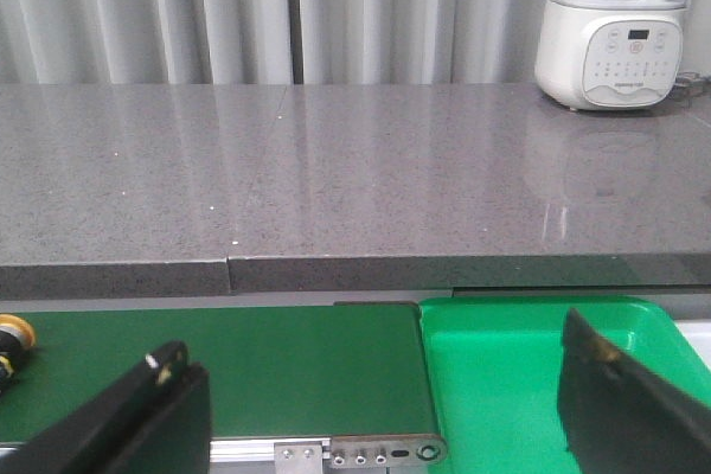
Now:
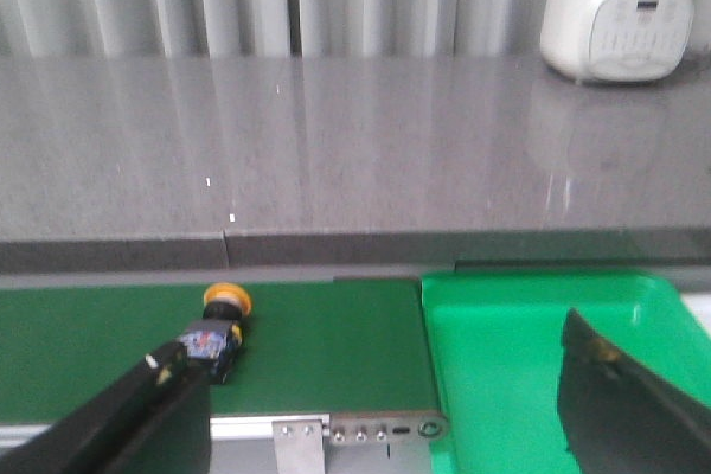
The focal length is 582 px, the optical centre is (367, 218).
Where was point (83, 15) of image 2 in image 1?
[90, 44]
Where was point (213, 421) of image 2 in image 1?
[215, 443]
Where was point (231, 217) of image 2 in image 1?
[234, 243]
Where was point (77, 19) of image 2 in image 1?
[84, 47]
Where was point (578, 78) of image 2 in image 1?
[573, 106]
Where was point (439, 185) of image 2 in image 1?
[436, 211]
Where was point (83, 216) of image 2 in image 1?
[89, 242]
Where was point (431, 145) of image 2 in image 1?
[430, 171]
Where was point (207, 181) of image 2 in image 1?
[211, 208]
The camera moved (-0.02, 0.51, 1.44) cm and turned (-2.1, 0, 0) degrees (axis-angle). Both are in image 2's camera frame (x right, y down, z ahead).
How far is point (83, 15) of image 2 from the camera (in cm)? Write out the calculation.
In image 1: (90, 44)
Lens distortion: small
Without the rotation = (90, 44) rotated by (2.1, 0, 0) degrees = (87, 20)
Disparity in y = 20 - 15 = 5 px, too small to triangulate
Depth ~ 109.5 cm
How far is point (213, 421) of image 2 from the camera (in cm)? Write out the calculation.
In image 1: (215, 443)
Lens distortion: small
Without the rotation = (215, 443) rotated by (2.1, 0, 0) degrees = (217, 419)
Disparity in x = 217 - 213 = 4 px, too small to triangulate
Depth ~ 40.2 cm
